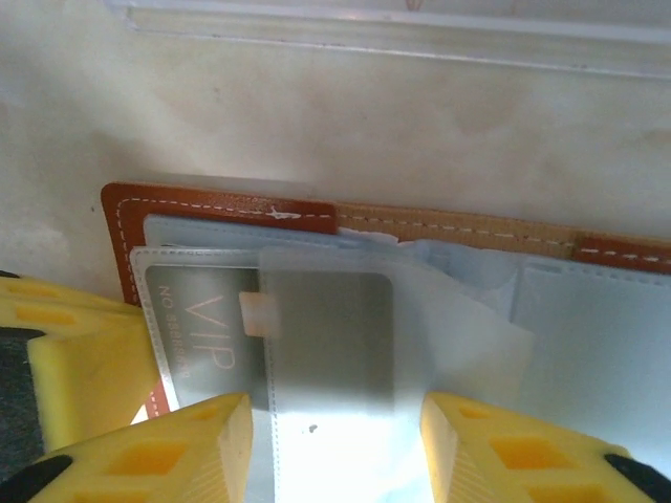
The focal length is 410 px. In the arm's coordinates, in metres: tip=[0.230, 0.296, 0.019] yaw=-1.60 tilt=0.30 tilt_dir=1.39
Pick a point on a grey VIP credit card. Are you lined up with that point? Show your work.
Grey VIP credit card: pixel (215, 361)
Where the gripper would land: (338, 411)
Offset right in the picture: about -0.029 m
Offset up in the picture: about 0.009 m
Picture right, in the arm's axes = (cos(yaw), sin(yaw)) = (cos(-1.60), sin(-1.60)) = (-0.029, -1.000)
Picture up, in the arm's axes = (-sin(yaw), cos(yaw)) = (1.000, -0.029)
Move = offset right * picture right + offset up * picture up = -0.029 * (-0.029, -1.000) + 0.009 * (1.000, -0.029) = (0.010, 0.029) m
Goal = tip + move = (0.230, 0.296) + (0.010, 0.029) = (0.240, 0.325) m
Length of the move = sqrt(0.010^2 + 0.029^2) = 0.031 m
Lined up (within 0.02 m)? 0.031 >= 0.02, so no
